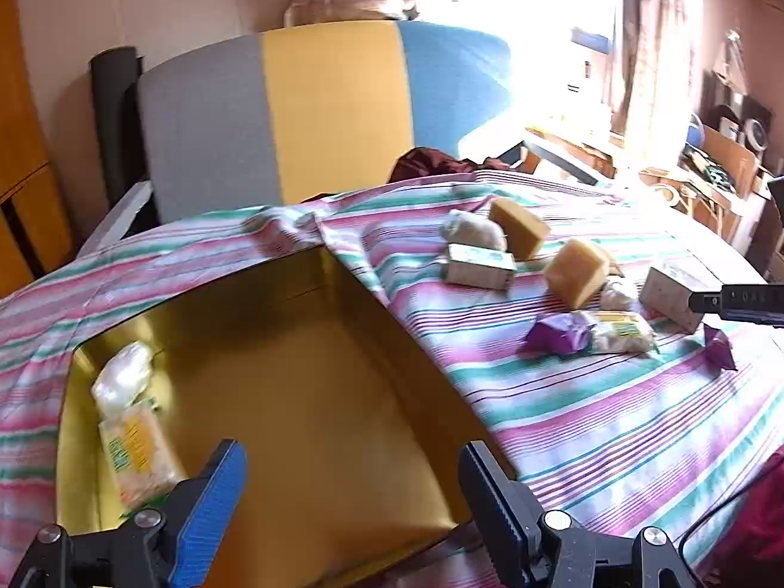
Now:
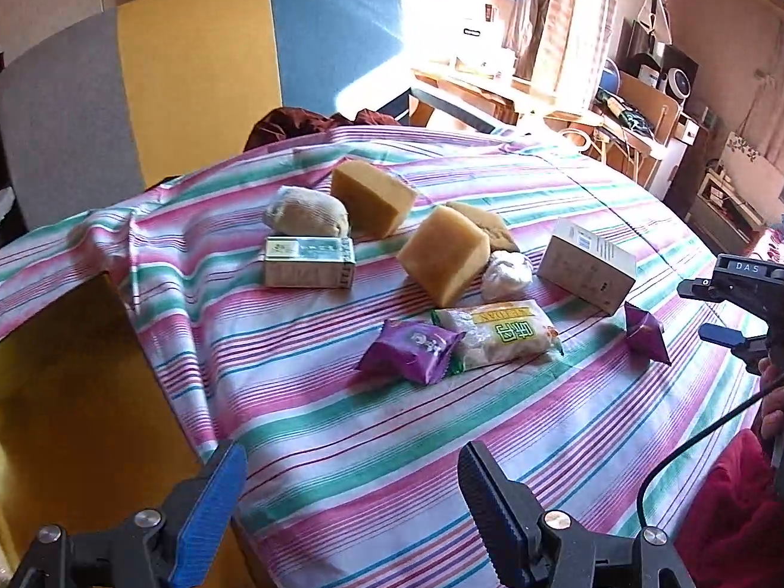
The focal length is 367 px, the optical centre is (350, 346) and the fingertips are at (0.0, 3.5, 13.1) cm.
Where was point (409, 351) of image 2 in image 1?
[561, 329]
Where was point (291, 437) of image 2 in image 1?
[480, 380]
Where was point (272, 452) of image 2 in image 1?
[469, 387]
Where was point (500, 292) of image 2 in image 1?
[614, 305]
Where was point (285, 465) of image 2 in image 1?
[479, 395]
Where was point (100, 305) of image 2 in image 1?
[302, 275]
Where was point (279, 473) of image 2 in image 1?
[476, 400]
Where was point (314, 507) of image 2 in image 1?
[501, 425]
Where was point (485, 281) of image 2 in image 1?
[603, 296]
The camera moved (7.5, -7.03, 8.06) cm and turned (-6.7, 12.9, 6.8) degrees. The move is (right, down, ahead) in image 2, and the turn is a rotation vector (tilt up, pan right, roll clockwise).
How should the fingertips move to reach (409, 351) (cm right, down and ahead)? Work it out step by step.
Same point in image 1: (561, 329)
Lens distortion: too large to triangulate
Depth by eye ≈ 22.4 cm
Right of the camera = (x − centre x) × depth ÷ focal length = (409 − 350) × 22.4 ÷ 367 = 3.6 cm
Down from the camera = (y − centre y) × depth ÷ focal length = (351 − 346) × 22.4 ÷ 367 = 0.3 cm
From the fingertips = (right, down, depth) − fingertips = (3.6, 0.3, 22.4) − (0.0, 3.5, 13.1) = (3.6, -3.2, 9.3) cm
Between the fingers? no
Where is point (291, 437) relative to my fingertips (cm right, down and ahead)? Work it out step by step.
Same point in image 1: (480, 380)
Lens distortion: small
Without the rotation = (480, 380) rotated by (6.7, -12.9, -6.8) degrees = (393, 326)
Shift in y = 326 − 437 = -111 px
Pixels from centre = 326 − 346 = -20 px
Depth = (focal length × move down − pixels from centre × move ahead) ÷ shift = (367 × (-7.03) − (-20) × 8.06) ÷ (-111) = (-2580.01 − (-161.2)) ÷ (-111) = -2418.81 ÷ (-111) = 21.8 cm
Right of the camera = (x − centre x) × depth ÷ focal length = (291 − 350) × 21.8 ÷ 367 = -3.5 cm
Down from the camera = (y − centre y) × depth ÷ focal length = (437 − 346) × 21.8 ÷ 367 = 5.4 cm
From the fingertips = (right, down, depth) − fingertips = (-3.5, 5.4, 21.8) − (0.0, 3.5, 13.1) = (-3.5, 1.9, 8.7) cm
Between the fingers? no
